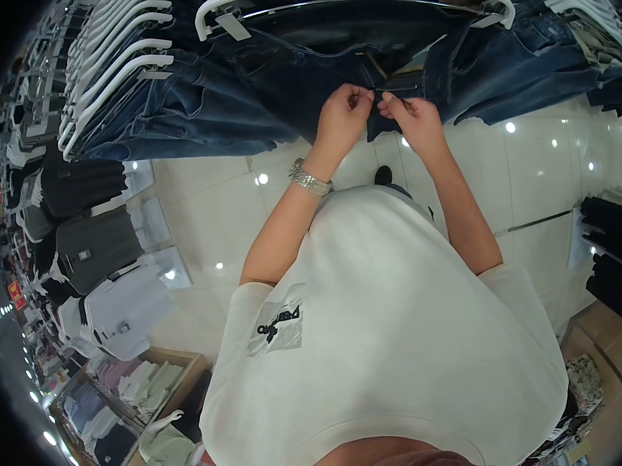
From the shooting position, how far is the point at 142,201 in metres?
1.75

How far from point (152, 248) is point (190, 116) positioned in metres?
2.05

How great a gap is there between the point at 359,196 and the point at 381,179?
110.2 centimetres

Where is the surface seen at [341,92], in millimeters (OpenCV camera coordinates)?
(42, -215, 315)

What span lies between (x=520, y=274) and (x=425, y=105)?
308 millimetres

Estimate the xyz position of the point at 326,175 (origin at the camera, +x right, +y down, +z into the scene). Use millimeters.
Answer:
(22, -84, 340)

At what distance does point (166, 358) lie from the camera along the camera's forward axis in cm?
217.2

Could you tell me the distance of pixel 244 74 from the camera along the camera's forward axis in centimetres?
29.1

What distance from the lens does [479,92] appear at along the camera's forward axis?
455 mm

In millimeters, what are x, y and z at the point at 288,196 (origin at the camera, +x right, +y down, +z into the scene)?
(-35, -56, 363)

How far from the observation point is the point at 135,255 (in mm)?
1413

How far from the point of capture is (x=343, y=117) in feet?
1.02

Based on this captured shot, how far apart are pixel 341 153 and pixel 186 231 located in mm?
1852

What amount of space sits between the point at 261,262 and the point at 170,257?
192.5 centimetres

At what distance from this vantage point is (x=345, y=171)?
151.4cm

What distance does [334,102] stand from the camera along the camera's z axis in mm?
313

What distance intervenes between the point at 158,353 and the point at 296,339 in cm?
288.2

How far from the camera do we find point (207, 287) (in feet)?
6.21
